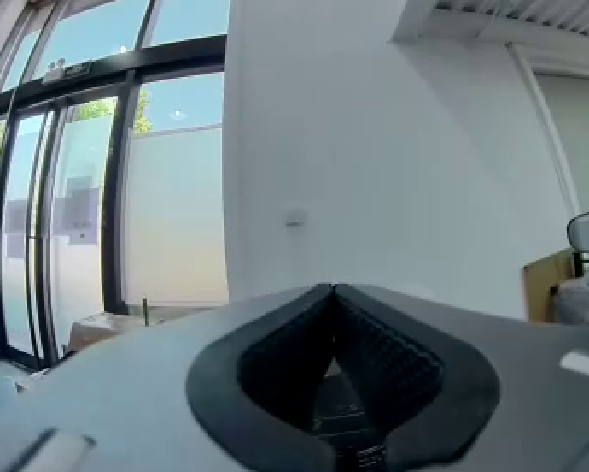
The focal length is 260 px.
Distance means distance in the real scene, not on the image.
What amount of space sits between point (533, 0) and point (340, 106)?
1.89m

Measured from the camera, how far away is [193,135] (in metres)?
1.67

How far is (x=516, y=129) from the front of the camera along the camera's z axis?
4.156 feet

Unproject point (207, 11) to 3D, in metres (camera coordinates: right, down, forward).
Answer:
(-0.860, -1.914, 1.693)

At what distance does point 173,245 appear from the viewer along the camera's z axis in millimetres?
1664

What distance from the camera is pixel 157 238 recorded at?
1.67 metres

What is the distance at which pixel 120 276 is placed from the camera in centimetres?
169.2

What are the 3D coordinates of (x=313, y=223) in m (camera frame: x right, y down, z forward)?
(0.095, -0.063, 1.331)

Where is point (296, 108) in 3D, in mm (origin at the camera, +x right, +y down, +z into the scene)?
(-3, -712, 1335)

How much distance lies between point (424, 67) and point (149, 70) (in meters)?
2.09

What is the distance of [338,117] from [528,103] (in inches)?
58.93

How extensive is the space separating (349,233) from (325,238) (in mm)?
125

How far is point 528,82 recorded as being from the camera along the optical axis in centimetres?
125.4

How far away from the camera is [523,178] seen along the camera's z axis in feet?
4.15

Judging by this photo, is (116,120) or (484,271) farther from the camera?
(116,120)

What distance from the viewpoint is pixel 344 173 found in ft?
4.33

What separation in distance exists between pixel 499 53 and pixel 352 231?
1.82 metres

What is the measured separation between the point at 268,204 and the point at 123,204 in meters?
1.13

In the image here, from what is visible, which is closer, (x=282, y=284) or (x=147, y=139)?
(x=282, y=284)

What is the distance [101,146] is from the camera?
1707mm

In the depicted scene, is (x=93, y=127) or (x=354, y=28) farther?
(x=93, y=127)
